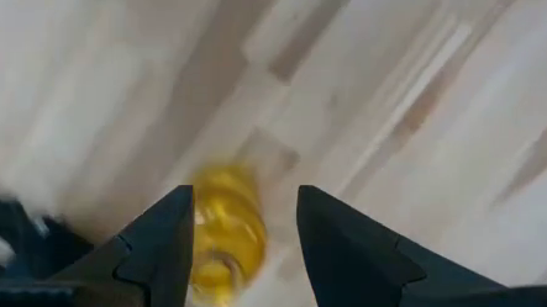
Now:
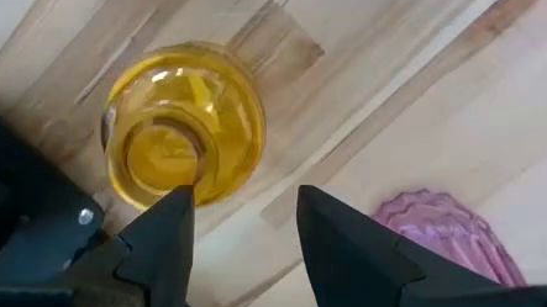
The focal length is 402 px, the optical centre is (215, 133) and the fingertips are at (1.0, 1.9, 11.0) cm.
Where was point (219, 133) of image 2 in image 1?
[240, 244]
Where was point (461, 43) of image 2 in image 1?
[393, 138]
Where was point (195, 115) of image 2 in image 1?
[224, 247]
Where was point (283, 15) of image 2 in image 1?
[267, 135]
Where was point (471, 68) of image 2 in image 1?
[402, 155]
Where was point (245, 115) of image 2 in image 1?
[254, 229]
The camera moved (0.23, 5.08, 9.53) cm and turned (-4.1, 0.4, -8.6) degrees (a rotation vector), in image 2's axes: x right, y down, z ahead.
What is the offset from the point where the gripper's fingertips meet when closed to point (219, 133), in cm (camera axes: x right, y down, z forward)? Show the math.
Match in image 1: (240, 244)
Lens distortion: small
Corrected for the turn = (240, 244) rotated by (4.1, -0.4, 8.6) degrees = (222, 216)
Disparity in y = 216 − 133 = 83 px
Pixels from centre = 216 − 133 = 83 px
Depth = (focal length × move down − pixels from centre × move ahead) ÷ disparity = (402 × 5.08 − 83 × 9.53) ÷ 83 = (2042.16 − 790.99) ÷ 83 = 1251.17 ÷ 83 = 15.1 cm
Right of the camera = (x − centre x) × depth ÷ focal length = (219 − 215) × 15.1 ÷ 402 = 0.2 cm
Down from the camera = (y − centre y) × depth ÷ focal length = (133 − 133) × 15.1 ÷ 402 = 0.0 cm
From the fingertips = (right, down, depth) − fingertips = (0.2, 0.0, 15.1) − (1.0, 1.9, 11.0) = (-0.8, -1.9, 4.1) cm
Between the fingers? no
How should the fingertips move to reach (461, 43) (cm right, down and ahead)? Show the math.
Match in image 1: (393, 138)
Lens distortion: small
Corrected for the turn = (393, 138) rotated by (4.1, -0.4, 8.6) degrees = (389, 136)
Disparity in y = 136 − 43 = 93 px
Pixels from centre = 136 − 133 = 3 px
Depth = (focal length × move down − pixels from centre × move ahead) ÷ disparity = (402 × 5.08 − 3 × 9.53) ÷ 93 = (2042.16 − 28.59) ÷ 93 = 2013.57 ÷ 93 = 21.7 cm
Right of the camera ≈ 13.5 cm
Down from the camera ≈ -4.9 cm
From the fingertips = (right, down, depth) − fingertips = (13.5, -4.9, 21.7) − (1.0, 1.9, 11.0) = (12.5, -6.8, 10.7) cm
Between the fingers? no
